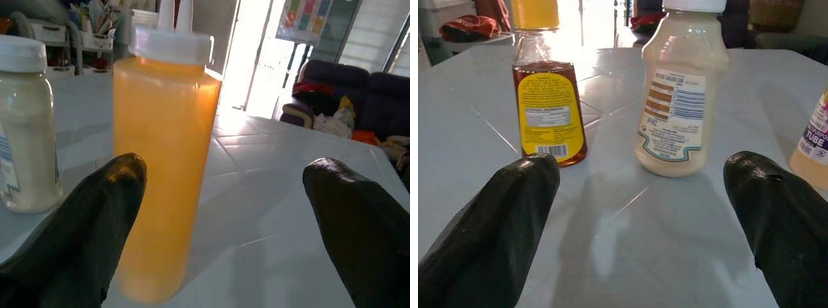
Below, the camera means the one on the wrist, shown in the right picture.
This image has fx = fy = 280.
- camera distance: the spot at pixel (547,259) less than the syrup at (547,104)? (Y/N)
- Y
- Relative to the camera, is the mayonnaise jar at (679,92) nearer than the spot at pixel (750,180)? (Y/N)
- N
- what depth is the spot at pixel (733,122) at
Reply in plain English.
- 0.331 metres, roughly.
- i need the depth for the spot at pixel (559,225)
Reply in plain English.
- 0.188 metres from the camera.
- Camera-to-spot at pixel (771,168) range? Reply in plain English.
- Approximately 0.081 metres.
